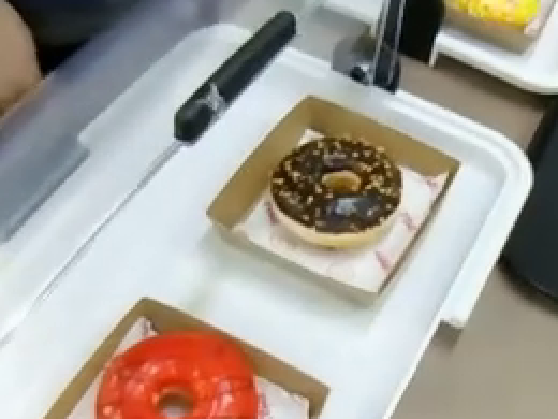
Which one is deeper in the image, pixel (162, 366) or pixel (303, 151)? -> Pixel (303, 151)
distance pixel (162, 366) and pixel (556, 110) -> 42.2cm
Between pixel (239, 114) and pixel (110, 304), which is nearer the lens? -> Pixel (110, 304)
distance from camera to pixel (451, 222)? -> 55.2cm
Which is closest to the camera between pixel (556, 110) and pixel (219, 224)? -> Pixel (219, 224)
